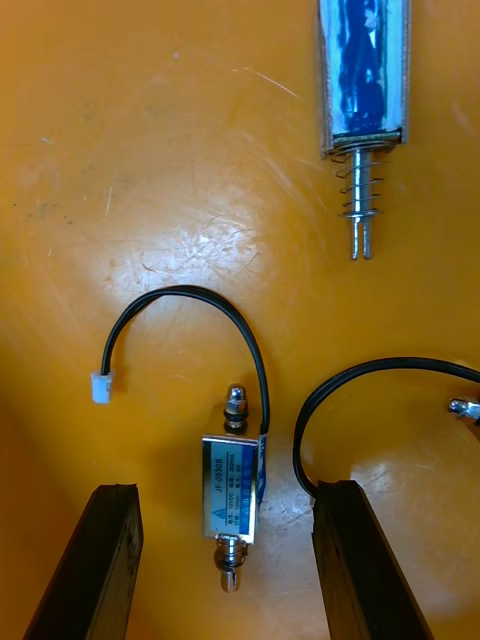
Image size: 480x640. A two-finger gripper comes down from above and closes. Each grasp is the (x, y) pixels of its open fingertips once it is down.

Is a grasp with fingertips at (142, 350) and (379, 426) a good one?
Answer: No

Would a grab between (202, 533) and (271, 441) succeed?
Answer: No

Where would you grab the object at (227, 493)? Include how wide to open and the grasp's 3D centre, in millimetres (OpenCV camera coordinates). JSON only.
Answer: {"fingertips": [[170, 481], [304, 497]], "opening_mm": 37, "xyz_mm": [1, 49, 108]}

